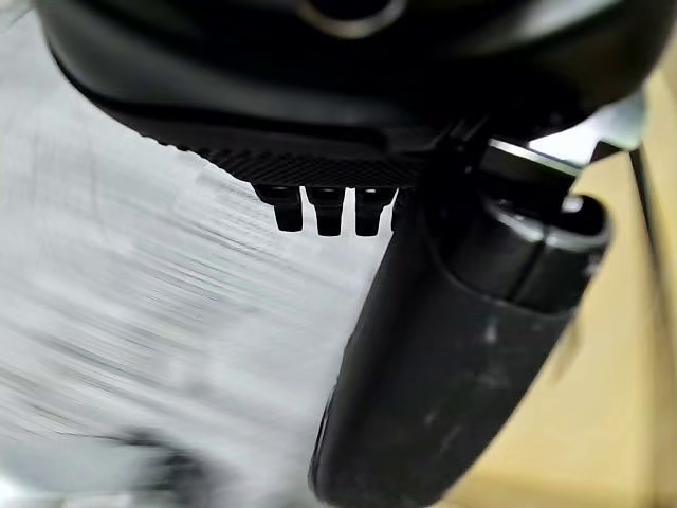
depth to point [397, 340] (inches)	2.4
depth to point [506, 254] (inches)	1.8
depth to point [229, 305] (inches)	26.4
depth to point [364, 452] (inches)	3.1
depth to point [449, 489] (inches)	3.2
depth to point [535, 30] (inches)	1.5
